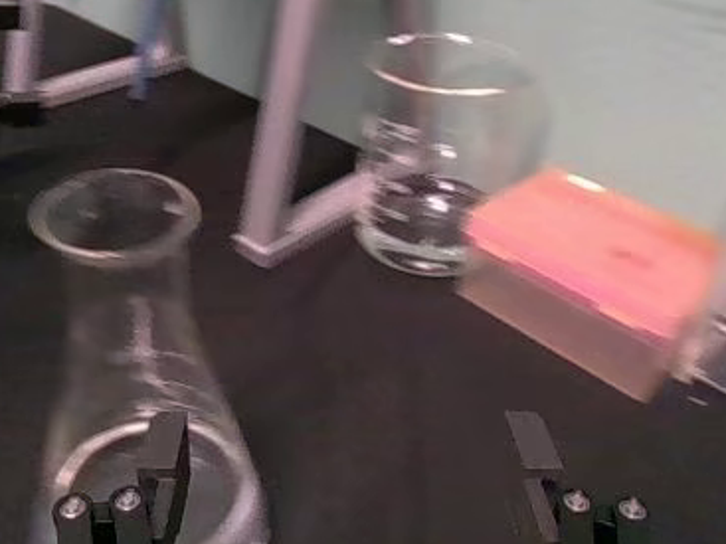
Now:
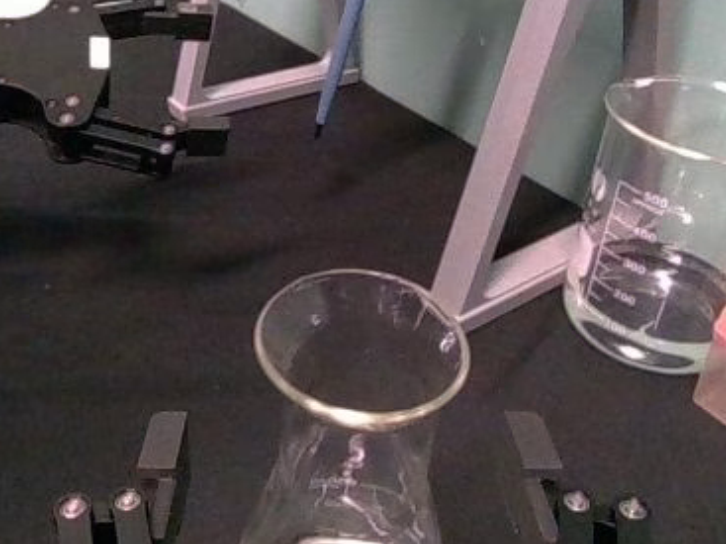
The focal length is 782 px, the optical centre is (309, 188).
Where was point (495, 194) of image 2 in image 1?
[282, 140]
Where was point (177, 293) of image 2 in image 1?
[17, 258]
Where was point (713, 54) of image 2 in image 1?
[456, 14]
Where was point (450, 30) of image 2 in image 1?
[257, 14]
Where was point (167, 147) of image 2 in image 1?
out of view
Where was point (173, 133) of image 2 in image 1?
out of view
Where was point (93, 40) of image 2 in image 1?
out of view
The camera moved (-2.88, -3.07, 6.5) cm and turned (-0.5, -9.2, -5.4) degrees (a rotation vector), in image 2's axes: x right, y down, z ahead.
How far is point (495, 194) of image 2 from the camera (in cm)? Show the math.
Same point in image 1: (282, 140)
Lens distortion: small
Without the rotation = (282, 140) rotated by (0.5, 9.2, 5.4) degrees = (413, 136)
Shift in x = 413 − 495 = -82 px
Pixels from centre = 413 − 309 = 104 px
Depth = (focal length × move right − pixels from centre × move ahead) ÷ shift = (782 × (-2.88) − 104 × 6.5) ÷ (-82) = (-2252.16 − 676) ÷ (-82) = -2928.16 ÷ (-82) = 35.7 cm
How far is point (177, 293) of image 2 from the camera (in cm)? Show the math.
Same point in image 1: (17, 258)
Lens distortion: small
Without the rotation = (17, 258) rotated by (0.5, 9.2, 5.4) degrees = (148, 227)
Shift in y = 227 − 293 = -66 px
Pixels from centre = 227 − 188 = 39 px
Depth = (focal length × move down − pixels from centre × move ahead) ÷ shift = (782 × (-3.07) − 39 × 6.5) ÷ (-66) = (-2400.74 − 253.5) ÷ (-66) = -2654.24 ÷ (-66) = 40.2 cm
